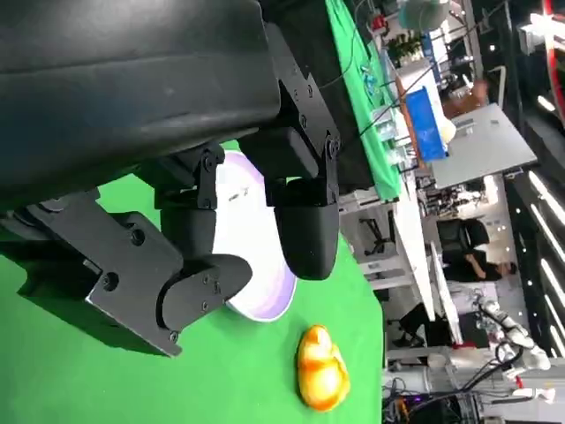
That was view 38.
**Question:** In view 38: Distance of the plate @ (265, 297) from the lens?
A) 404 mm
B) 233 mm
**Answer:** A

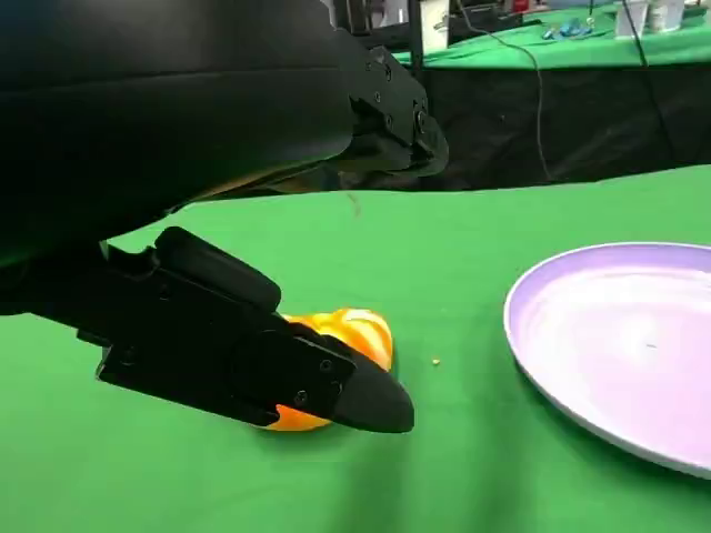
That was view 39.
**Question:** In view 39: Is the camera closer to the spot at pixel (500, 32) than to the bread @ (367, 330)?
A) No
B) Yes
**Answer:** A

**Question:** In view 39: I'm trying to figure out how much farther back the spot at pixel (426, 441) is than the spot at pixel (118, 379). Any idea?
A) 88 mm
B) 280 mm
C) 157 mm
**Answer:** C

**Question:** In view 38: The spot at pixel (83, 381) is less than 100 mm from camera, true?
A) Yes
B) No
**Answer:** B

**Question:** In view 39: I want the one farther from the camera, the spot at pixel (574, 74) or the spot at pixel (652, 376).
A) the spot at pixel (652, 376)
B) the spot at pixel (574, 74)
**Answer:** B

